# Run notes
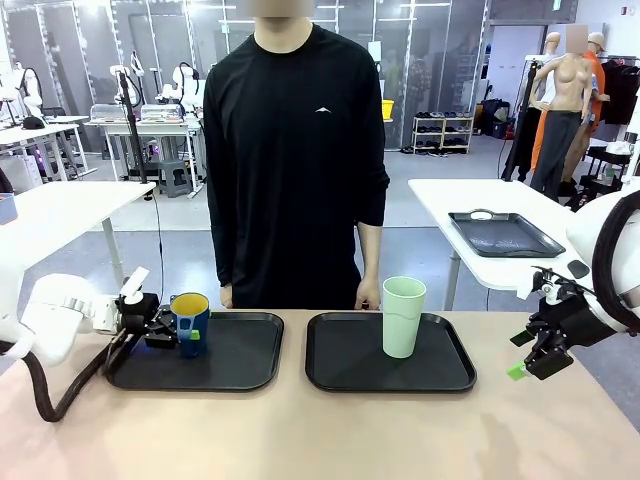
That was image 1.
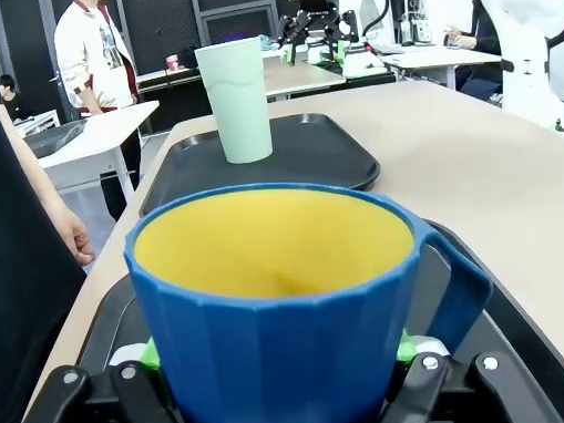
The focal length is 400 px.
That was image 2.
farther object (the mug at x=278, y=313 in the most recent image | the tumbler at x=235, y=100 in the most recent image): The tumbler.
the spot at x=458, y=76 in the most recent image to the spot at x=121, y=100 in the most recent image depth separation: 338 mm.
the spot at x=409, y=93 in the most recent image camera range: 770 mm.
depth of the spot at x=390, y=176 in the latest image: 419 mm.
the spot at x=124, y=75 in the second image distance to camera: 1888 mm.
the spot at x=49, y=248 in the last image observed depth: 402 mm.
